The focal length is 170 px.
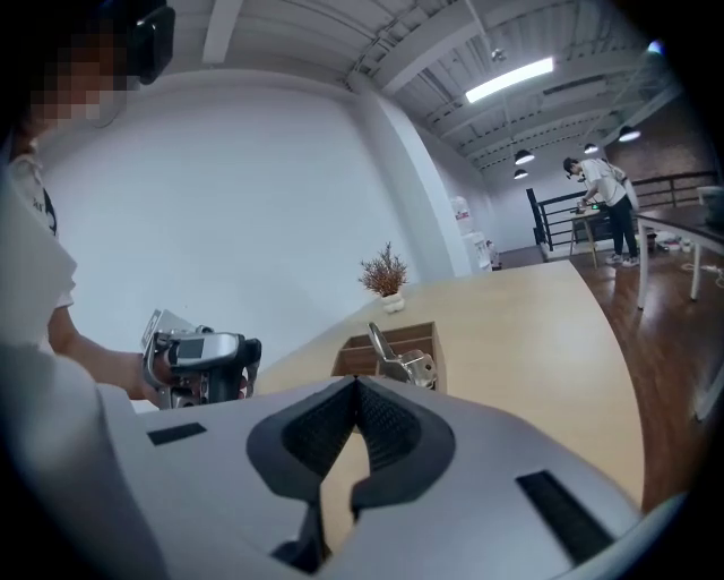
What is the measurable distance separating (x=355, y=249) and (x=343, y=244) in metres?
0.089

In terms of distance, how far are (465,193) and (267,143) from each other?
11.055 feet

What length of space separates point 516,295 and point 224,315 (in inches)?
39.06

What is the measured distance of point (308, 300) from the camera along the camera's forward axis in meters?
0.778

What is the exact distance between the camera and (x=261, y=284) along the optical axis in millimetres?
654

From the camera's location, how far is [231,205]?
583 millimetres

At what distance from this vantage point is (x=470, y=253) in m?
1.569

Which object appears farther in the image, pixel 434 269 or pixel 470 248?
pixel 470 248

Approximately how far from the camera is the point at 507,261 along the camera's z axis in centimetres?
263.3

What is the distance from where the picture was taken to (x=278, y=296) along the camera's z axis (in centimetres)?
69.4

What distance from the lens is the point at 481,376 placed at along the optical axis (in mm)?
233

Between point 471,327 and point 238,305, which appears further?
point 238,305

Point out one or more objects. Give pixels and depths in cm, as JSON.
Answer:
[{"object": "small potted dried plant", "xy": [385, 276], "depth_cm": 65.2}, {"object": "box", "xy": [351, 360], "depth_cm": 31.2}]

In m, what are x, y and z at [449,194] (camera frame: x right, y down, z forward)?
(1.303, -1.417, 2.152)

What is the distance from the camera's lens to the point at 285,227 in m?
0.735

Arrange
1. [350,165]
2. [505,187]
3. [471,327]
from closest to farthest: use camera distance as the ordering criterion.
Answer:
[471,327] < [350,165] < [505,187]

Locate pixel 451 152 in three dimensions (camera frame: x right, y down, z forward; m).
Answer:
(1.832, -2.784, 2.643)

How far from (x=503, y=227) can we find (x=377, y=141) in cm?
514.4
